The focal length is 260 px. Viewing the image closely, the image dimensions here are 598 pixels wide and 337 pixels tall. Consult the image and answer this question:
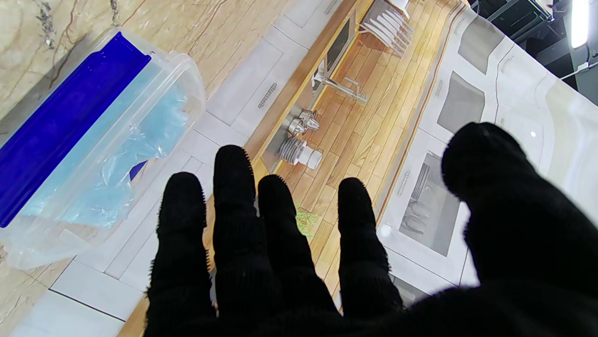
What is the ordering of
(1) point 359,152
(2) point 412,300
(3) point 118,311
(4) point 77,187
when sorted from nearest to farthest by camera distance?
(4) point 77,187 → (3) point 118,311 → (2) point 412,300 → (1) point 359,152

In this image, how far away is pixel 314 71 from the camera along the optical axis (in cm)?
66.2

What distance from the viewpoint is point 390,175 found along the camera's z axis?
60.1 cm

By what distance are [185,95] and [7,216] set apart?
0.531 feet

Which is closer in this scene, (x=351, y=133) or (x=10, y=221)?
(x=10, y=221)

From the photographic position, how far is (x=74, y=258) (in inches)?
16.60

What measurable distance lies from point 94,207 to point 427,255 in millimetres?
575

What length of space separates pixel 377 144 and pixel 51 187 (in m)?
0.58

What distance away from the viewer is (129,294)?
445 mm

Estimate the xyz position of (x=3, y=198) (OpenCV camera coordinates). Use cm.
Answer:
(-18.5, 1.9, 15.8)

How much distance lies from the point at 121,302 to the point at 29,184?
14.61 inches

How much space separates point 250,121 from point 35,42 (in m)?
0.43

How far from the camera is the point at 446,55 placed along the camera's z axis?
2.543 feet

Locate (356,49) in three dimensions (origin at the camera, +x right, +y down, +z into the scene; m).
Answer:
(0.158, -0.324, 0.708)

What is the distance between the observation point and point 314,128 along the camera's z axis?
61.1 centimetres

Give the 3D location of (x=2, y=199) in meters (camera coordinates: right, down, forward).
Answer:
(-0.185, 0.019, 0.157)

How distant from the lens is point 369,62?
27.48 inches

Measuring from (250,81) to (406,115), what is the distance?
39.8cm

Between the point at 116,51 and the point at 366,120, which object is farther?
the point at 366,120

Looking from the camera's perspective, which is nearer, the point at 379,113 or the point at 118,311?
the point at 118,311

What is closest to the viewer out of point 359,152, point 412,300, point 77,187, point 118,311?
point 77,187

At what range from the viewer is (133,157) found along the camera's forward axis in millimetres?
258

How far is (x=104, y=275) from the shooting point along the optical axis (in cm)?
43.5
